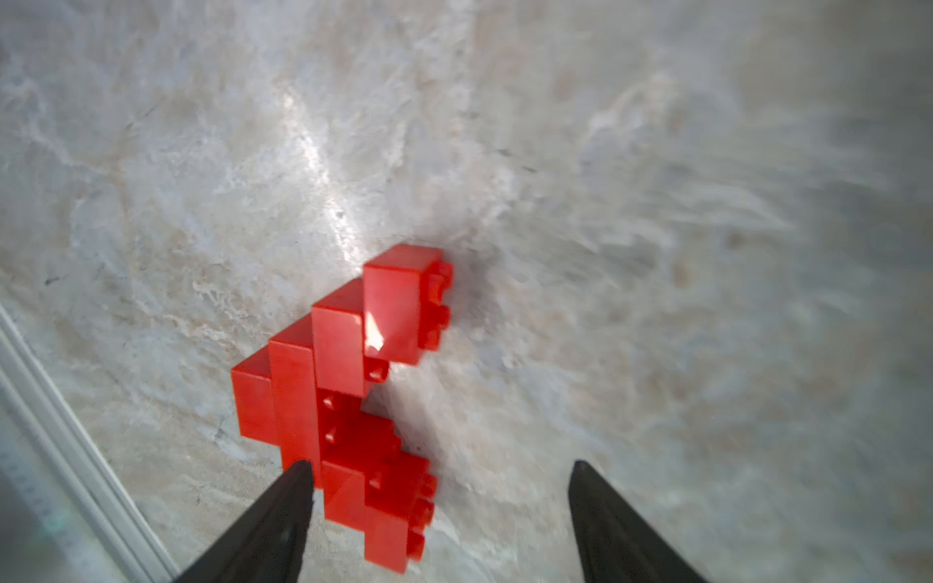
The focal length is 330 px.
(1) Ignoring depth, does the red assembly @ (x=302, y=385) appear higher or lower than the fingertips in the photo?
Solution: Higher.
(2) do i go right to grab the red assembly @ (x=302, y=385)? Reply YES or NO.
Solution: NO.
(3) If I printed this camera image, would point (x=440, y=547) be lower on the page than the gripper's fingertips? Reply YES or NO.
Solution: YES.
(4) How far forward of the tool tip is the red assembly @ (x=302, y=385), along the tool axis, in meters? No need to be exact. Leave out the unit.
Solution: 0.03
